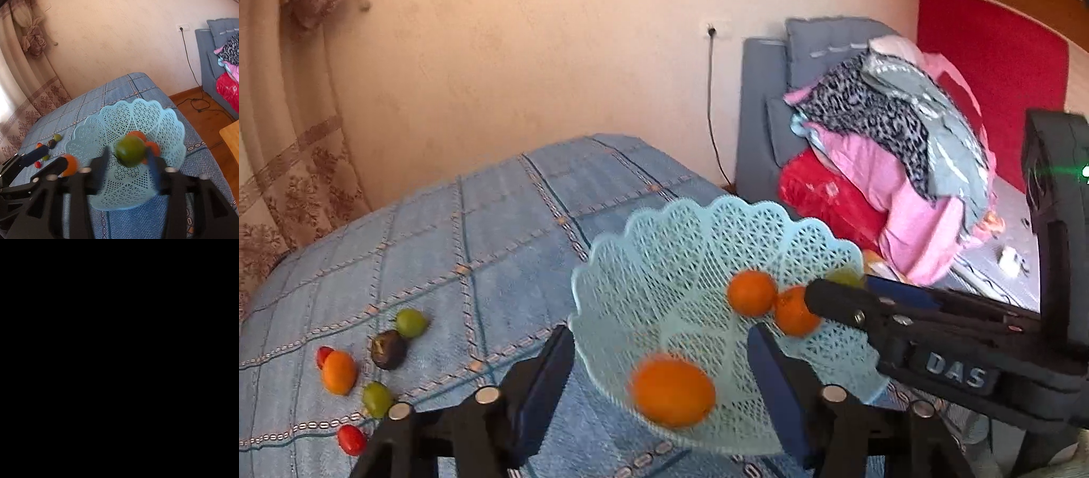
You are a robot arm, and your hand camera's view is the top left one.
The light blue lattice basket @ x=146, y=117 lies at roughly 22.9 centimeters from the camera.
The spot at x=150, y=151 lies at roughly 10.8 centimeters from the camera.
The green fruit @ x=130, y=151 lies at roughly 10.2 centimeters from the camera.
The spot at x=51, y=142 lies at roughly 34.5 centimeters from the camera.
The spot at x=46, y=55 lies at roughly 93.5 centimeters from the camera.
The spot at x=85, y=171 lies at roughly 7.7 centimeters from the camera.
